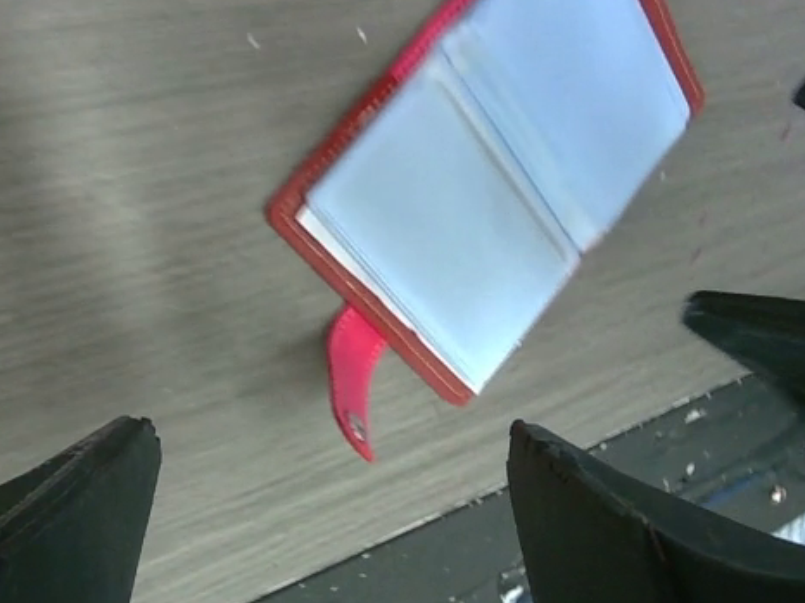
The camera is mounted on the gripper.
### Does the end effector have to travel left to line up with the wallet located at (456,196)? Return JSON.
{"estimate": false}

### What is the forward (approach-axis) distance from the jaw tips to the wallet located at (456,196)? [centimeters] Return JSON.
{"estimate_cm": 9.8}

